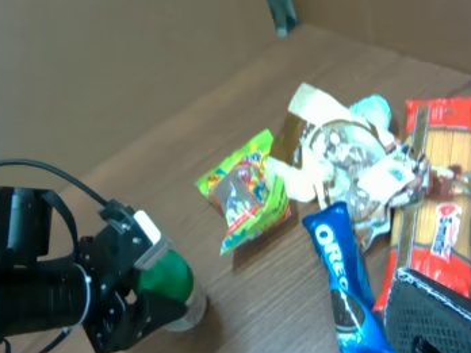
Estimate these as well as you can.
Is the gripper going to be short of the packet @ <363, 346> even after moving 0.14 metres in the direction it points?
Yes

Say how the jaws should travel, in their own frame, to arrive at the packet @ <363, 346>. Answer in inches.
Right by 6.9 inches, down by 10.9 inches, forward by 8.4 inches

